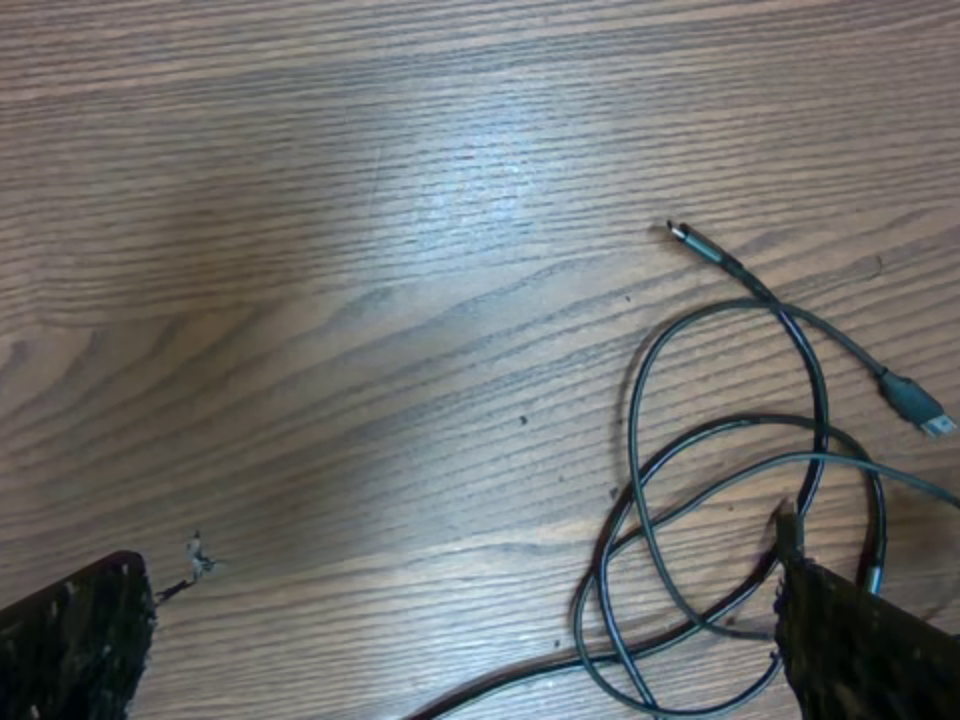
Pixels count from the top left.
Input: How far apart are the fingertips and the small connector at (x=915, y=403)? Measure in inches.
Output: 12.1 inches.
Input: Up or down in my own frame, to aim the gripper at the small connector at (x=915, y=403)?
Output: Down.
